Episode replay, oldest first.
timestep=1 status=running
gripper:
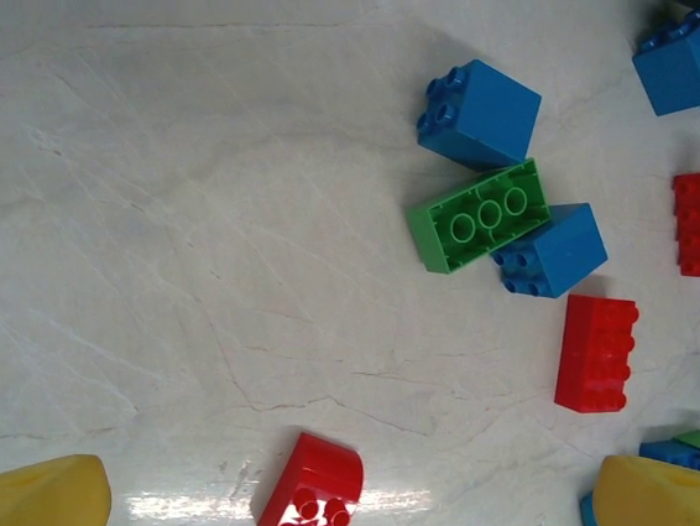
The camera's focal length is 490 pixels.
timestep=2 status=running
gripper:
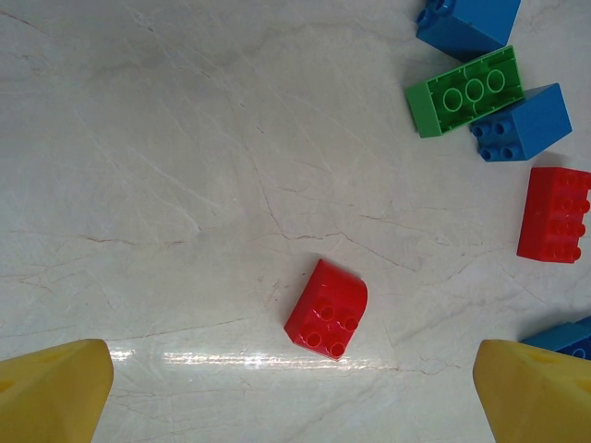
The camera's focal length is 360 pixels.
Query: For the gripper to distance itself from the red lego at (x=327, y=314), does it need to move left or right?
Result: left
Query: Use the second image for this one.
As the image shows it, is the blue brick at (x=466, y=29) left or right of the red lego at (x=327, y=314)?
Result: right
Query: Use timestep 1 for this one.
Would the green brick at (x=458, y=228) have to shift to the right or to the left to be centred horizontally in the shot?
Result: left
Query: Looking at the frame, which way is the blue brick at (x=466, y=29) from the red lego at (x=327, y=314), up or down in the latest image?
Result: up
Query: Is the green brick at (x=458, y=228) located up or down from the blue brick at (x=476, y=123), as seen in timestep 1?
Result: down
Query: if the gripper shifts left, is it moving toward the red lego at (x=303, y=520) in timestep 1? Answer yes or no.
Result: yes
